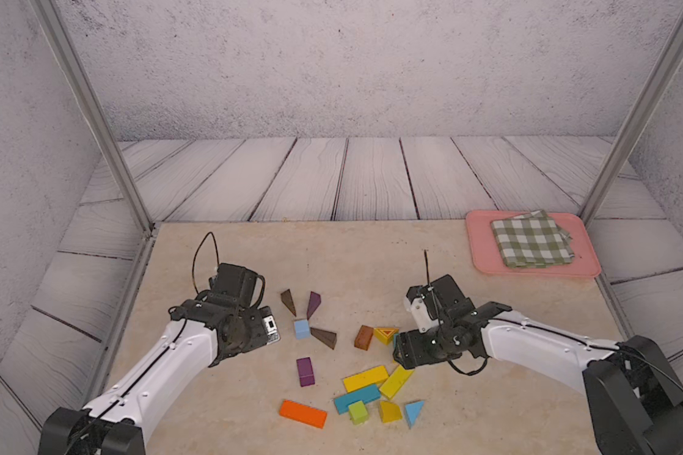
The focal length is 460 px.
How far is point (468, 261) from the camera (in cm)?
114.7
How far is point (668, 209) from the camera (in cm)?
96.0
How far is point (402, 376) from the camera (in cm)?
94.4
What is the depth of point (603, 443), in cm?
50.3
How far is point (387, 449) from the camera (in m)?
0.86
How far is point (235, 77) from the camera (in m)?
0.97
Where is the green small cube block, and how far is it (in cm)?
(358, 411), 88.4 cm
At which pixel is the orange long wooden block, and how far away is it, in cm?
(289, 410), 91.3 cm
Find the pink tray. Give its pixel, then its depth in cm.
(482, 239), 119.8 cm
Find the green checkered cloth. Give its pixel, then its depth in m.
(529, 239), 1.180 m
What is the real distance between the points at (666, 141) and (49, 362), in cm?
129.4
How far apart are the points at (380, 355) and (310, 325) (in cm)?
16.6
